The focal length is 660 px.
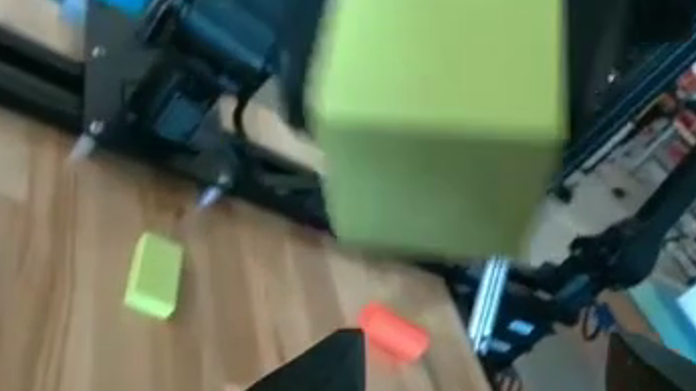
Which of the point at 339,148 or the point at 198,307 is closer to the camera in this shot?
the point at 339,148

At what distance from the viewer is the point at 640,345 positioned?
92mm

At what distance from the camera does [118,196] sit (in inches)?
20.33

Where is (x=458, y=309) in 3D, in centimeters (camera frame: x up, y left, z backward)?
(-13.2, -13.0, -74.2)

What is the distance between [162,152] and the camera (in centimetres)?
56.5

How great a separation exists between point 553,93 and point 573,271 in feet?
2.888

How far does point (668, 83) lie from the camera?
635mm

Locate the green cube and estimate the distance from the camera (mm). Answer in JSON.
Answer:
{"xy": [438, 99], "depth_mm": 87}

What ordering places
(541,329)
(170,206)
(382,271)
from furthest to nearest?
(541,329) → (382,271) → (170,206)

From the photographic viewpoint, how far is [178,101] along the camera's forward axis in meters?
0.548

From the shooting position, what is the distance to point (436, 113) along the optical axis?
86 millimetres

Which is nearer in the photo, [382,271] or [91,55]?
[91,55]

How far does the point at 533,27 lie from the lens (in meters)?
0.090

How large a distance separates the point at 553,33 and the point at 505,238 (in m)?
0.032

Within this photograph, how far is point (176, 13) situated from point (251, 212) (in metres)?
0.184

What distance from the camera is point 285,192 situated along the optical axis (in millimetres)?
635

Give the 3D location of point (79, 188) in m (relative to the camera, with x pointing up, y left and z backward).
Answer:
(0.004, 0.189, -0.499)

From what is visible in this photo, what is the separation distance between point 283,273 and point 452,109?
0.506 m
